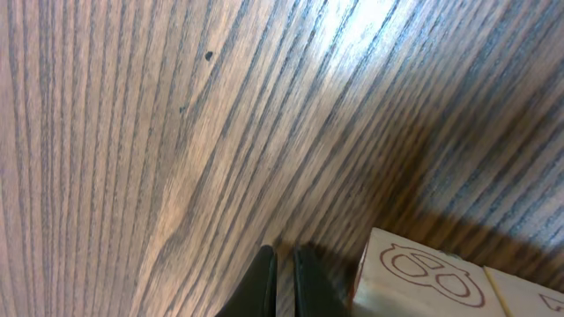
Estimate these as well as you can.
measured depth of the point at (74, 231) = 5.6 in
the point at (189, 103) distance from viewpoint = 4.0 in
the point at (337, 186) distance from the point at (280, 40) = 1.9 in
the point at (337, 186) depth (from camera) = 3.5 in
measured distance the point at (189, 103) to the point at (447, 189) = 3.4 in
